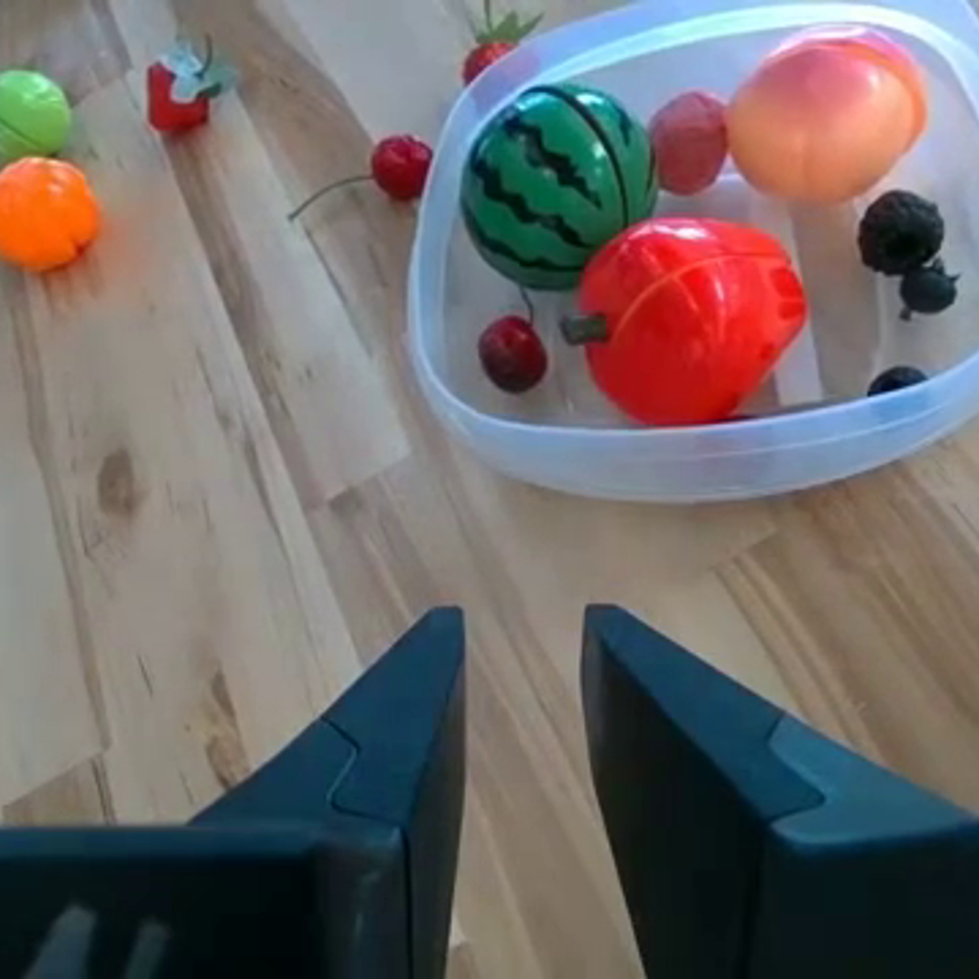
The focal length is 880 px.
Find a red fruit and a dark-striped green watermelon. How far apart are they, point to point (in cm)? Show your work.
Red fruit: at (515, 354), depth ~ 29.0 cm
Dark-striped green watermelon: at (561, 159), depth ~ 27.0 cm
Difference across the image ~ 5.9 cm
Depth difference = 29.0 - 27.0 = 2.0 cm
Distance = sqrt(difference across the image**2 + depth difference**2) = sqrt(5.9**2 + 2.0**2) = 6.2 cm
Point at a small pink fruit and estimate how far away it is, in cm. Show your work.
Location: (689, 123)
Opposite edges: (689, 93), (689, 194)
Size in the image = 194 - 93 = 101 px
Physical size ~ 3.5 cm
Depth = focal length * physical size / size in the image = 880 * 3.5 / 101 = 30.5 cm
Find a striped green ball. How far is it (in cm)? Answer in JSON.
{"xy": [17, 112], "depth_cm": 45.9}
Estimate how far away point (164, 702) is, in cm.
29.3
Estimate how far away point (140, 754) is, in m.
0.288
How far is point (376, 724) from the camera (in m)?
0.073
